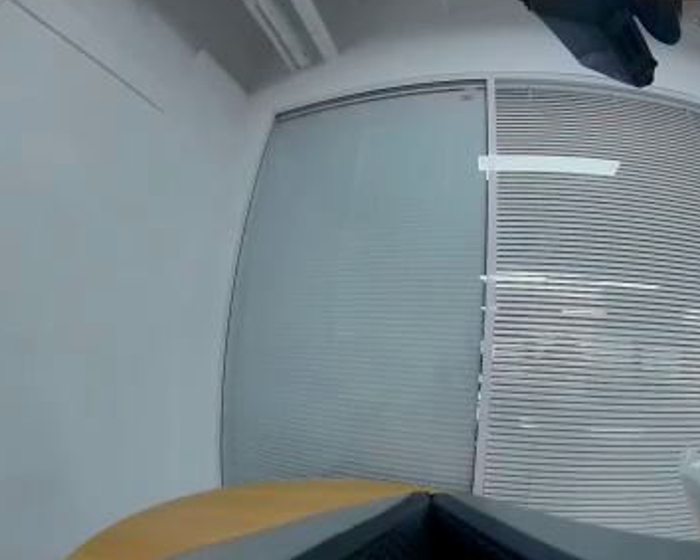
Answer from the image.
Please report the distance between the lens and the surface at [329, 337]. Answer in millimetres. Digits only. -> 1128
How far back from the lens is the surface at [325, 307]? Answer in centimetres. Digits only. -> 117.3
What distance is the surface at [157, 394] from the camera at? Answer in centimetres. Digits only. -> 109.9
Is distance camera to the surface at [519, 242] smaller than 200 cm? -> yes
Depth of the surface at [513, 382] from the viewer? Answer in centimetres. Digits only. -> 79.4
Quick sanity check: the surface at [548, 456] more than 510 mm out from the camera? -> yes
